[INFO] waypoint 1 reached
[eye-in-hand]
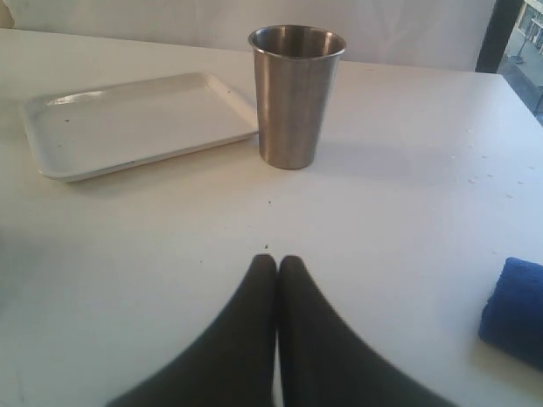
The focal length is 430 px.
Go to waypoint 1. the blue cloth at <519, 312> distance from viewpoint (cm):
27.3
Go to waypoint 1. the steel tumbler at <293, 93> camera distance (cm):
37.8
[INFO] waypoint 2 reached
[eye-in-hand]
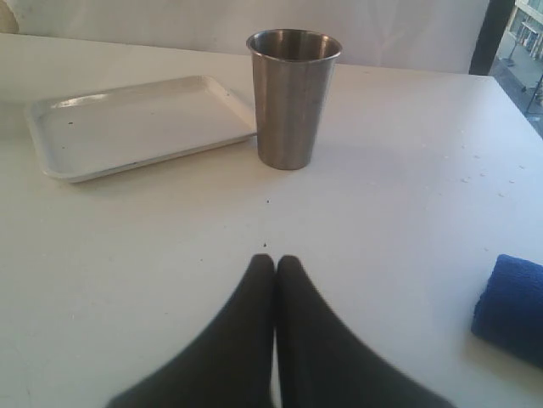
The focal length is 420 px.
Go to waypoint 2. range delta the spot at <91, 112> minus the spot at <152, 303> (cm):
23.5
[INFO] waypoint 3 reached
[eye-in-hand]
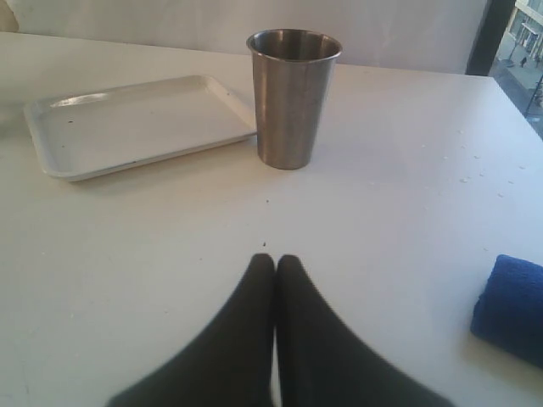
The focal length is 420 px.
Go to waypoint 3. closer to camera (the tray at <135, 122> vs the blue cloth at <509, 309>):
blue cloth
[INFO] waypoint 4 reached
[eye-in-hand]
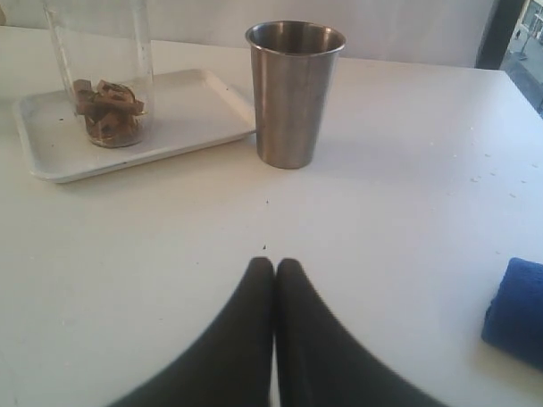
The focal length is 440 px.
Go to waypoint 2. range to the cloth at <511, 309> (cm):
26.9
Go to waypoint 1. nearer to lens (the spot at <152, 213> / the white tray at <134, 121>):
spot at <152, 213>
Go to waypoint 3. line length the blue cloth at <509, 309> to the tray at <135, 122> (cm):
43.9
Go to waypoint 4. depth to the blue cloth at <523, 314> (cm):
27.3
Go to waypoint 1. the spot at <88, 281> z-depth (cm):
32.9
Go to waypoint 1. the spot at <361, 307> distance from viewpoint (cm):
31.9
